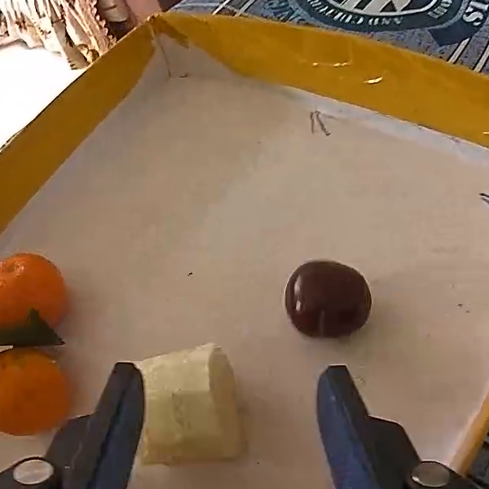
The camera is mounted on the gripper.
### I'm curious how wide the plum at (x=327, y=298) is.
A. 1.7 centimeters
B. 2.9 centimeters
B

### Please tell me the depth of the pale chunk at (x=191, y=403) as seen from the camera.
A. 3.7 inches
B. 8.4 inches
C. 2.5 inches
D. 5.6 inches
D

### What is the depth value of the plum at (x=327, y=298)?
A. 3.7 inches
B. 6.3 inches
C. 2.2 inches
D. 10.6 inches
B

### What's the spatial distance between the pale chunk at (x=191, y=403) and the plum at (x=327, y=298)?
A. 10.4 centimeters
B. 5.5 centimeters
B

